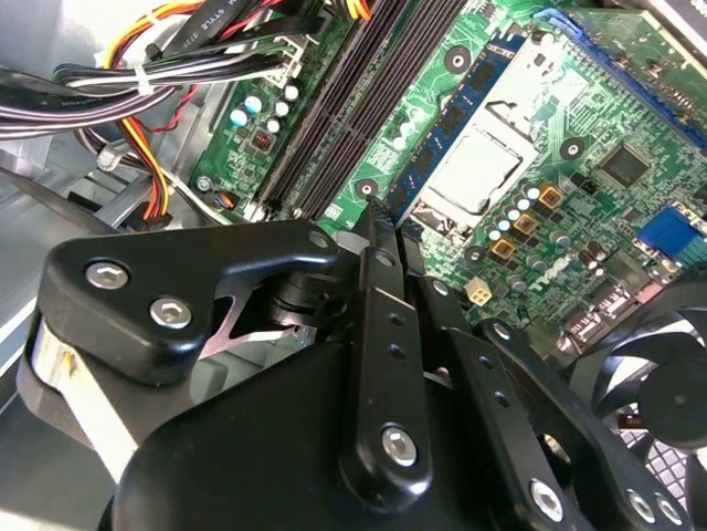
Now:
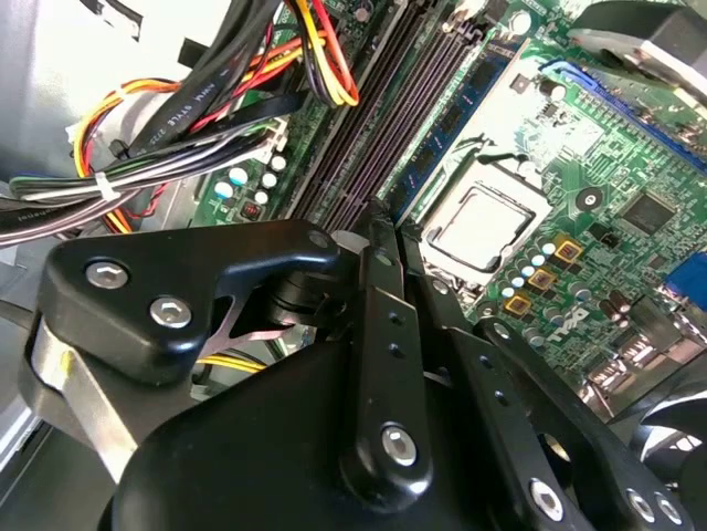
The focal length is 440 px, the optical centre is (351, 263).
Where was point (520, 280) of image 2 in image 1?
[506, 223]
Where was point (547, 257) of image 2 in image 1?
[532, 202]
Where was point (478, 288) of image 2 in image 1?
[468, 230]
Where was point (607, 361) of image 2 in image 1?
[583, 311]
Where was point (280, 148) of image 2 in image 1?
[294, 75]
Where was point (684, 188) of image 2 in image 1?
[658, 143]
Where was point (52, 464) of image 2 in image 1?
hidden
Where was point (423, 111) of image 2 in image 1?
[425, 51]
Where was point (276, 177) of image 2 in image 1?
[288, 107]
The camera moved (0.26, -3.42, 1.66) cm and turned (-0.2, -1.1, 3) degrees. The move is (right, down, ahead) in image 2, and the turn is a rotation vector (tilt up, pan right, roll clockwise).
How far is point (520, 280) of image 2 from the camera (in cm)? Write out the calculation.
In image 1: (506, 223)
Lens distortion: small
Without the rotation = (506, 223) rotated by (0.2, 1.1, -3) degrees = (513, 213)
Parallax in y = 213 - 280 = -67 px
Pixels from centre = 213 - 263 = -50 px
Depth = (focal length * move down - pixels from centre * move ahead) / parallax = (440 * (-3.42) - (-50) * 1.66) / (-67) = (-1504.8 - (-83)) / (-67) = -1421.8 / (-67) = 21.2 cm
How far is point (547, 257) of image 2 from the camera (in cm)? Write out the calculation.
In image 1: (532, 202)
Lens distortion: small
Without the rotation = (532, 202) rotated by (0.2, 1.1, -3) degrees = (539, 190)
Parallax in y = 190 - 257 = -67 px
Pixels from centre = 190 - 263 = -73 px
Depth = (focal length * move down - pixels from centre * move ahead) / parallax = (440 * (-3.42) - (-73) * 1.66) / (-67) = (-1504.8 - (-121.18)) / (-67) = -1383.62 / (-67) = 20.7 cm
